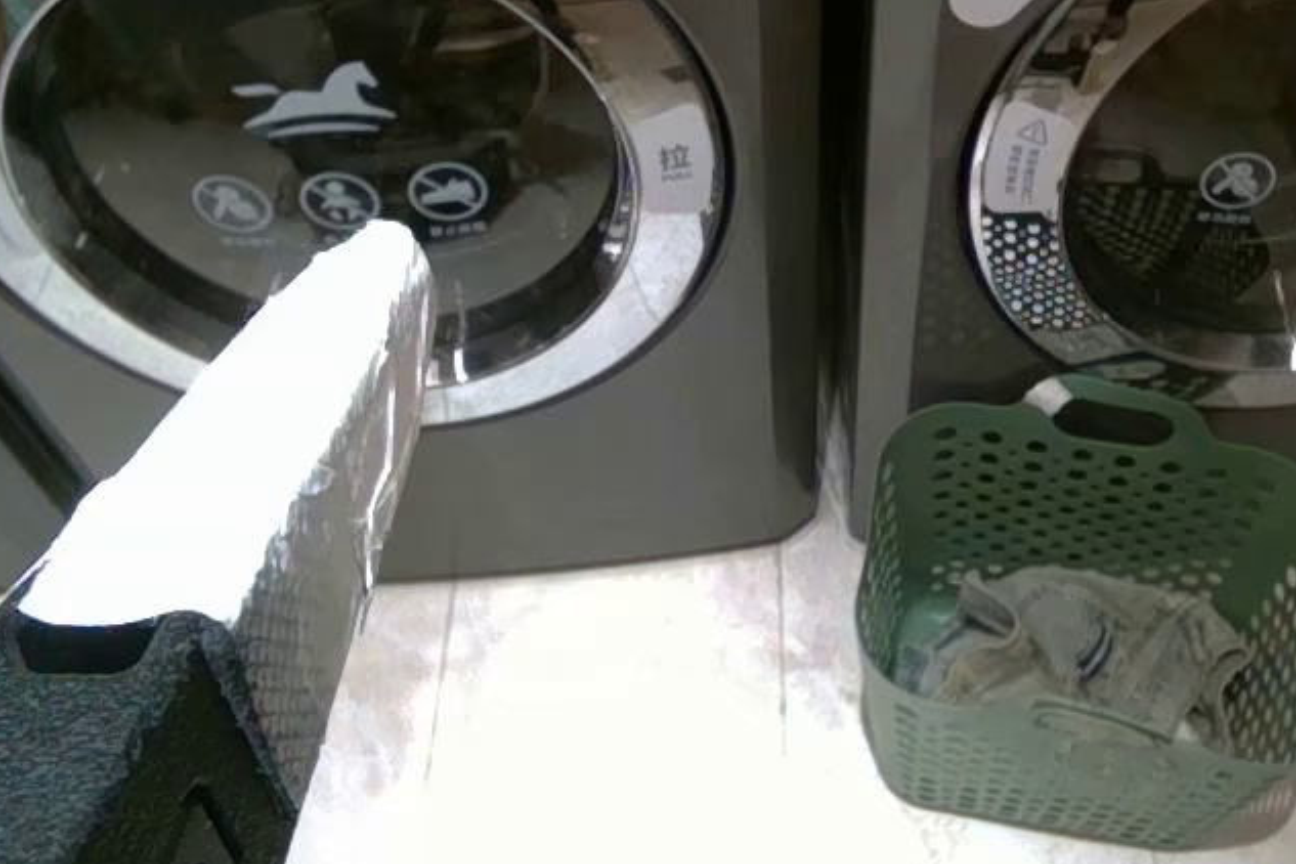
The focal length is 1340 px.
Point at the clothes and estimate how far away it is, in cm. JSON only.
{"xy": [1080, 643], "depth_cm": 123.1}
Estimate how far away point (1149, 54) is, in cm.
86.7
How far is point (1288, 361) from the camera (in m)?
1.104
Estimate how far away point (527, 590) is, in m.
1.369
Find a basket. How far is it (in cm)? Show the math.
Pixel: (1100, 488)
Edge pixels: (1074, 838), (1146, 391)
Span in the image = sqrt((1146 - 1074)^2 + (838 - 391)^2) = 453 px
Real span: about 40.3 cm
Depth = focal length * real span / span in the image = 1340 * 40.3 / 453 = 119.2 cm
